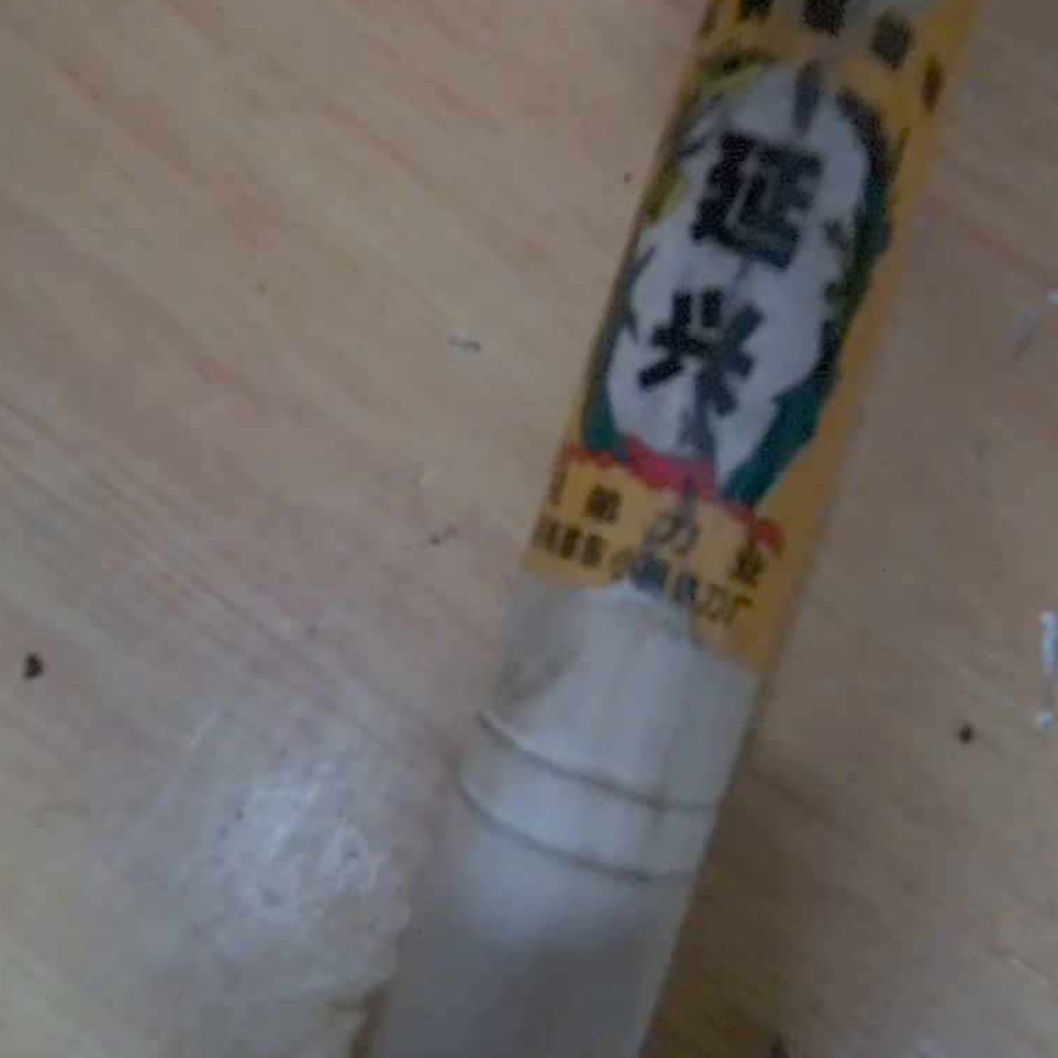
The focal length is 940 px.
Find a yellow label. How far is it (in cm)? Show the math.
Pixel: (691, 487)
Endpoints: (656, 157), (893, 234)
Size in the image = sqrt((893 - 656)^2 + (234 - 157)^2) = 249 px
Physical size: about 2.1 cm
Distance from the camera = focal length * physical size / size in the image = 940 * 2.1 / 249 = 7.9 cm
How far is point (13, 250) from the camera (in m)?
0.10
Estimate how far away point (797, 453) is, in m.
0.08
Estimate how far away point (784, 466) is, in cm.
8.0
